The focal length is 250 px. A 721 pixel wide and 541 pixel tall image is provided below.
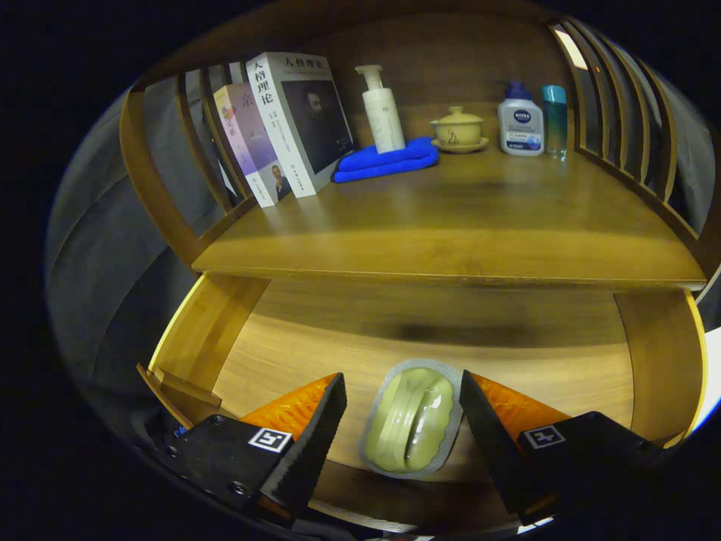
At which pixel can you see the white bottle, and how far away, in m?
[520, 128], 0.217 m

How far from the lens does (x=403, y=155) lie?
0.881 feet

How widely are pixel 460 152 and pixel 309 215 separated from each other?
22.7 centimetres

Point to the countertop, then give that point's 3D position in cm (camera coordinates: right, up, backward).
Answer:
(475,219), at (8.4, 4.5, -16.5)

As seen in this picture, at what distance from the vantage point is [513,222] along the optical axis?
0.488 feet

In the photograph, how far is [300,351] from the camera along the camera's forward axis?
259 mm

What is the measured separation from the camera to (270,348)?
276mm

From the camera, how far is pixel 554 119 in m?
0.19

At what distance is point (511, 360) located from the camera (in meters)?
0.17

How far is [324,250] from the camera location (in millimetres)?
195

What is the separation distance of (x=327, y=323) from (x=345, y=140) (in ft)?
1.04

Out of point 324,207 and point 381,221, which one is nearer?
point 381,221

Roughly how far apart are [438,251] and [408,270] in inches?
0.99

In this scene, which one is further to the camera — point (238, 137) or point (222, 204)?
point (222, 204)

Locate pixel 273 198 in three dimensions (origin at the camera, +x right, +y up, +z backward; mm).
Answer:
(-127, 116, -323)

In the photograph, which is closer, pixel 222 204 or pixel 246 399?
pixel 246 399

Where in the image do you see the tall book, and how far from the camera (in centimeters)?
(301, 113), 24.7 centimeters

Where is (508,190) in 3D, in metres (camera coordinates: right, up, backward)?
(0.130, 0.087, -0.185)

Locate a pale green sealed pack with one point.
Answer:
(410, 418)

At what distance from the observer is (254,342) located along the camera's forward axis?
0.29 metres

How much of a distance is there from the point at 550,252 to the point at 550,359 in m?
0.12
